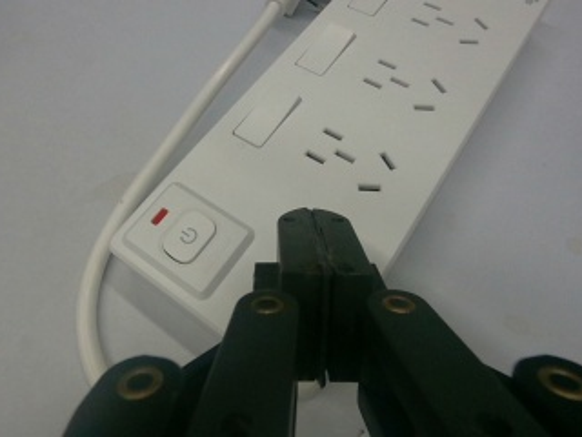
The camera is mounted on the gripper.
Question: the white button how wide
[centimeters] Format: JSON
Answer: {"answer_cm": 1.7}

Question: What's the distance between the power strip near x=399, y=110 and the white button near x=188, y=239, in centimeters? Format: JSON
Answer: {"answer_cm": 9.5}

